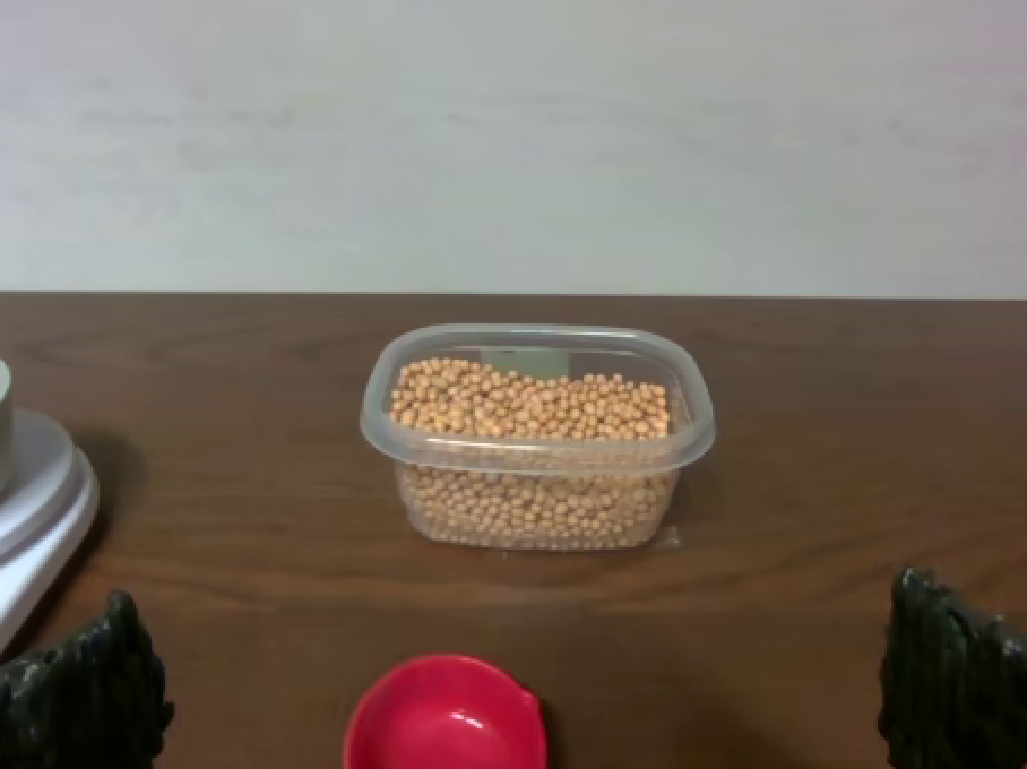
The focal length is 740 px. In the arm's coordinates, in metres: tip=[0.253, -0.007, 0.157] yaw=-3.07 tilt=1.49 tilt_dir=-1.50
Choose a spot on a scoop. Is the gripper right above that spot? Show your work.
Scoop: pixel (444, 738)
Spot straight below the gripper: below the image
Error right in the image ≈ -0.021 m
Error up in the image ≈ 0.100 m
Image right, in the arm's axes = (cos(yaw), sin(yaw)) = (cos(-3.07), sin(-3.07)) = (-0.997, -0.072)
Image up, in the arm's axes = (-sin(yaw), cos(yaw)) = (0.072, -0.997)
Move = error right · image right + error up · image up = -0.021 · (-0.997, -0.072) + 0.100 · (0.072, -0.997) = (0.028, -0.098) m
Target = tip + move = (0.253, -0.007) + (0.028, -0.098) = (0.281, -0.105) m
Length of the move = √(0.028² + (-0.098)²) = 0.102 m
Lined up (within 0.02 m)? 0.102 ≥ 0.02, so no
